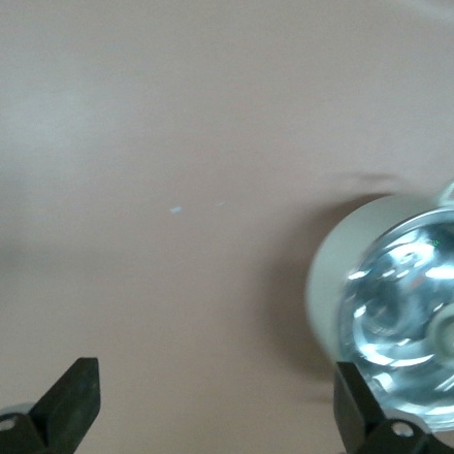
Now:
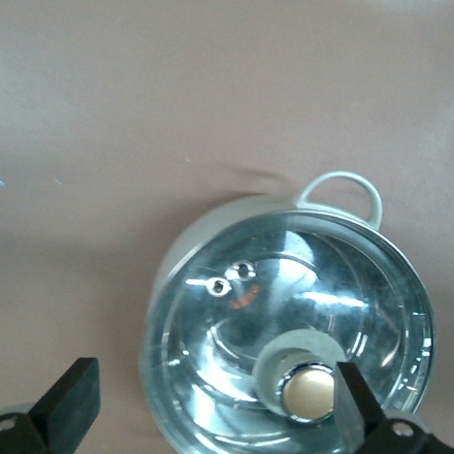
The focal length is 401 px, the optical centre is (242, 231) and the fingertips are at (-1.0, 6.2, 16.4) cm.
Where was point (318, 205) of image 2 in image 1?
out of view
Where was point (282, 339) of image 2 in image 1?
[447, 310]
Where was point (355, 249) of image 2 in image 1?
out of view
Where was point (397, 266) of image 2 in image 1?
out of view
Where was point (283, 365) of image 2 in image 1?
[452, 329]
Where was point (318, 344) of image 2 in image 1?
out of view
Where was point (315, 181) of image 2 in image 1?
[453, 183]
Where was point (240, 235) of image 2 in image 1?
[401, 232]
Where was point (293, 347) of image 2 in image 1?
out of view
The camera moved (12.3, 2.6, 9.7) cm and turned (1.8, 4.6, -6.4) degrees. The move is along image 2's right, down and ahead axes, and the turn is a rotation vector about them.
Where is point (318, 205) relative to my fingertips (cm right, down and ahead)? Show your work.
Same point in image 1: out of view, so can't triangulate
Depth by eye ~ 31.2 cm
Right of the camera = (x - centre x) * depth / focal length = (318 - 242) * 31.2 / 401 = 5.9 cm
Down from the camera = (y - centre y) * depth / focal length = (205 - 231) * 31.2 / 401 = -2.0 cm
From the fingertips = (right, down, depth) - fingertips = (5.9, -2.0, 31.2) - (-1.0, 6.2, 16.4) = (6.9, -8.2, 14.8) cm
Would the fingertips close on that exact spot? no
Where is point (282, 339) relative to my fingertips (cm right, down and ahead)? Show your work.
Same point in image 1: (447, 310)
Lens distortion: small
Corrected for the turn = (447, 310) rotated by (-1.8, -4.6, 6.4) degrees = (399, 340)
Parallax in x = 399 - 282 = 117 px
Pixels from centre = 399 - 242 = 157 px
Depth = (focal length * move right - pixels from centre * move ahead) / parallax = (401 * 12.3 - 157 * 9.7) / 117 = (4932.3 - 1522.9) / 117 = 3409.4 / 117 = 29.1 cm
Right of the camera = (x - centre x) * depth / focal length = (282 - 242) * 29.1 / 401 = 2.9 cm
Down from the camera = (y - centre y) * depth / focal length = (339 - 231) * 29.1 / 401 = 7.8 cm
From the fingertips = (right, down, depth) - fingertips = (2.9, 7.8, 29.1) - (-1.0, 6.2, 16.4) = (3.9, 1.6, 12.7) cm
Would the fingertips close on that exact spot? no
